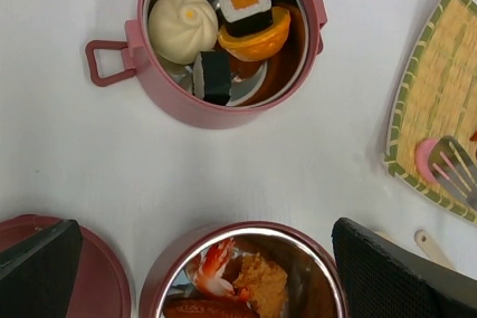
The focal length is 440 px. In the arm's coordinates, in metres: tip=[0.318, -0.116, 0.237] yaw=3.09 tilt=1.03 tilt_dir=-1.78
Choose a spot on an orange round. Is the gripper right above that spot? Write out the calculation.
Orange round: pixel (255, 47)
Spot straight below the gripper: (138, 234)
Error right in the picture ≈ 0.085 m
Error up in the picture ≈ 0.149 m
Picture right, in the arm's axes = (cos(yaw), sin(yaw)) = (cos(3.09), sin(3.09)) = (-0.999, 0.052)
Picture up, in the arm's axes = (-sin(yaw), cos(yaw)) = (-0.052, -0.999)
Move = error right * picture right + error up * picture up = 0.085 * (-0.999, 0.052) + 0.149 * (-0.052, -0.999) = (-0.093, -0.144) m
New position = tip + move = (0.318, -0.116) + (-0.093, -0.144) = (0.225, -0.260) m
Distance to move = sqrt((-0.093)^2 + (-0.144)^2) = 0.171 m
Lined up (within 0.02 m)? 0.171 >= 0.02, so no
